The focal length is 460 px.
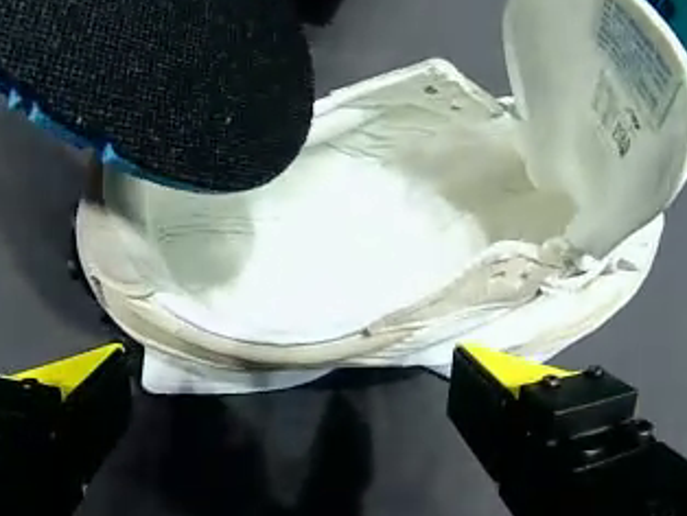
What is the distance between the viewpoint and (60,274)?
200mm

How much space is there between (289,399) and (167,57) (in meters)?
0.166

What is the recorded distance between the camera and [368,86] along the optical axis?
0.148 m

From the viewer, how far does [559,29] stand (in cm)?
11.4

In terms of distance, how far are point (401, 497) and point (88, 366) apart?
0.516 feet

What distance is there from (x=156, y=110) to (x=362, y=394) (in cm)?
17.1

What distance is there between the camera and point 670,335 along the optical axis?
255 mm

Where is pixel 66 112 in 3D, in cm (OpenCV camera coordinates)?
(-4.0, -2.0, 5.6)

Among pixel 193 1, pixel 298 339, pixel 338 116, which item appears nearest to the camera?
pixel 193 1

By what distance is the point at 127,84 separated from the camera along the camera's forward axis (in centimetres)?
6.4

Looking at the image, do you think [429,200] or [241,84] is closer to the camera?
[241,84]

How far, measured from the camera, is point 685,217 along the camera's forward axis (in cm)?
29.9

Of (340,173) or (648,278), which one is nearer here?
(340,173)

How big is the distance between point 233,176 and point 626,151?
113 millimetres

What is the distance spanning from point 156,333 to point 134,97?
8.1cm

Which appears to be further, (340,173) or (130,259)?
(340,173)

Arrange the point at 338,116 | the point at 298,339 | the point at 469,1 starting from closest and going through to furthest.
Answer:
1. the point at 298,339
2. the point at 338,116
3. the point at 469,1

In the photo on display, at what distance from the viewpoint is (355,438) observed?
7.95 inches

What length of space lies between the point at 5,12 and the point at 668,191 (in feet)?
0.447

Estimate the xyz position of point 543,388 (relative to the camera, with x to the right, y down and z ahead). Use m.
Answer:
(0.040, 0.027, 0.084)

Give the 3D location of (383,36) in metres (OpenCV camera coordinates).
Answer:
(0.032, -0.157, 0.304)

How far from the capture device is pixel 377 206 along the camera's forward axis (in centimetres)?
19.7

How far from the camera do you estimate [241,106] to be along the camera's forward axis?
8.4 cm
